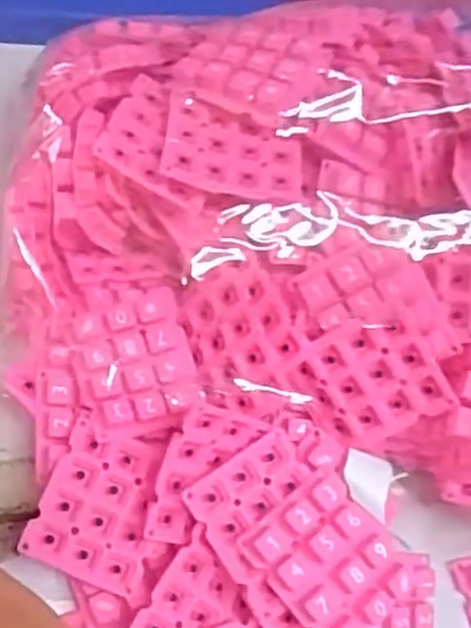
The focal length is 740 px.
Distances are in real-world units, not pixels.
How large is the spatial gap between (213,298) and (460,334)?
10.1cm

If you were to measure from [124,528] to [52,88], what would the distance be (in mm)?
195

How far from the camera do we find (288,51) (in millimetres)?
331

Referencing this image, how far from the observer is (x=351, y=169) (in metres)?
0.335

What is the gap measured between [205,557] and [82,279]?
134 millimetres

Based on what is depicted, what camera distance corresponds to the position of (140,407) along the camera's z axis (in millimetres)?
303

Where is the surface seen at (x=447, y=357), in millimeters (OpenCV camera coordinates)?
(86, 19, 311)

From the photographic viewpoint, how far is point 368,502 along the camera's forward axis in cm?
30.2

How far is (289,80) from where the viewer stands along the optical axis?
12.78 inches

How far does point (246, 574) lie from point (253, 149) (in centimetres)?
17.9

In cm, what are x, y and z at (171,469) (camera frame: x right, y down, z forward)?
(-2.6, 6.2, 29.0)

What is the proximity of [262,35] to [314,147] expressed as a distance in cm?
5.6

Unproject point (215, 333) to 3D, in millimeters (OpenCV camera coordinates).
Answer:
(-9, 9, 314)

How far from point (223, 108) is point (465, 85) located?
0.334 feet

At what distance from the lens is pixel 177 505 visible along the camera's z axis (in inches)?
11.49

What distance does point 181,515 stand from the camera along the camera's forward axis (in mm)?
292

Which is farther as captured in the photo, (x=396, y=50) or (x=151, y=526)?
(x=396, y=50)

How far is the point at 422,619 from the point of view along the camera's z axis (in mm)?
300

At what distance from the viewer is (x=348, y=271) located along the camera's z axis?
12.10 inches

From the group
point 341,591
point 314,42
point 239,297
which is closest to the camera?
point 341,591

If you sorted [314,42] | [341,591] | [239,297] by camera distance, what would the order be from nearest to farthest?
[341,591]
[239,297]
[314,42]

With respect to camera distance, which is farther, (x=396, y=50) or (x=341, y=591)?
(x=396, y=50)

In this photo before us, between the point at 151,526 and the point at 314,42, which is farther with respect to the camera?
the point at 314,42
